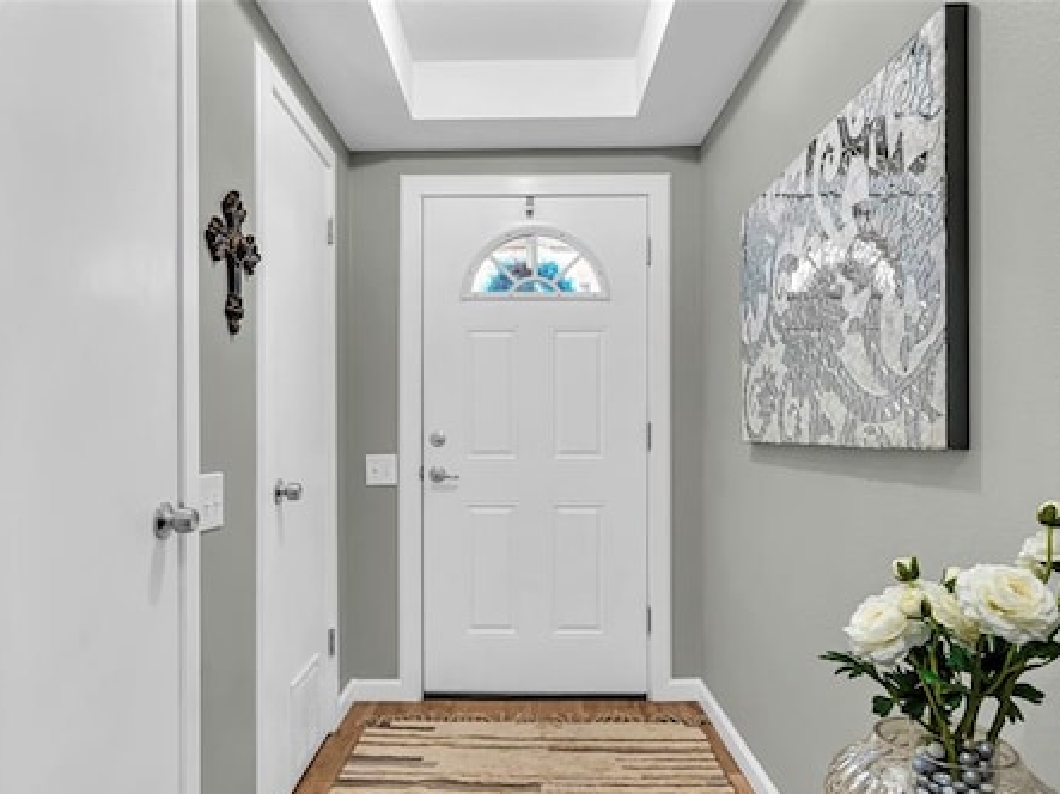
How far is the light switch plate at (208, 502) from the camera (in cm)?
202.3
